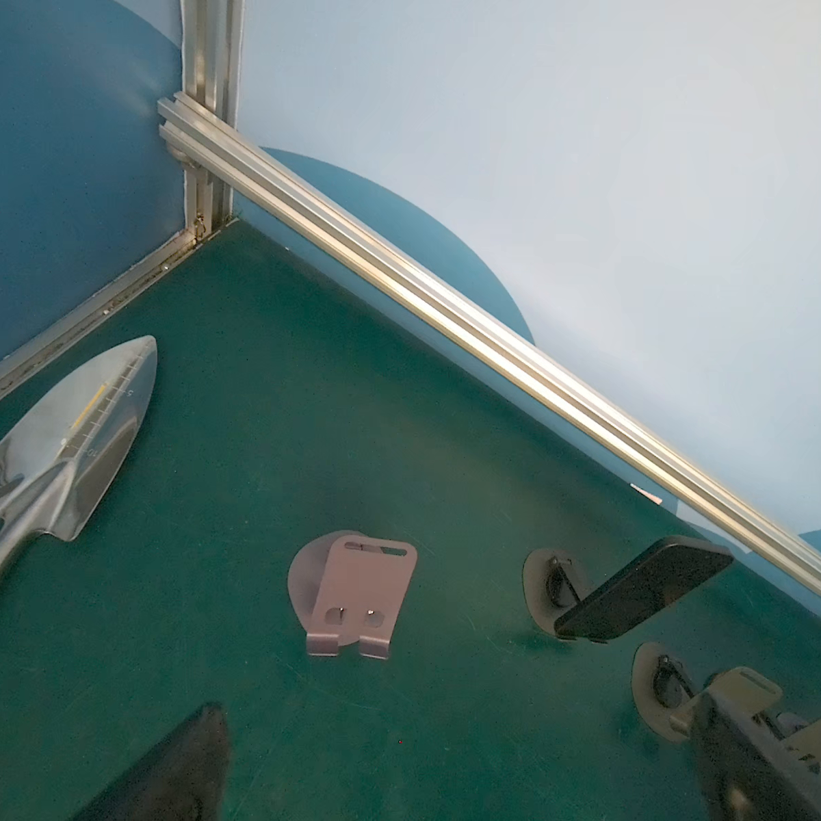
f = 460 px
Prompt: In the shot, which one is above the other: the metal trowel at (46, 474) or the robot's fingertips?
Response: The metal trowel at (46, 474) appears above the robot's fingertips in the shot.

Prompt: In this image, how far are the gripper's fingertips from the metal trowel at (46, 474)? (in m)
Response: Around 0.333 metres to the metal trowel at (46, 474).

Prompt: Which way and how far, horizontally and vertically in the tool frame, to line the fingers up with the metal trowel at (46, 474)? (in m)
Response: You'd move 0.261 metres to the left and 0.054 metres down.

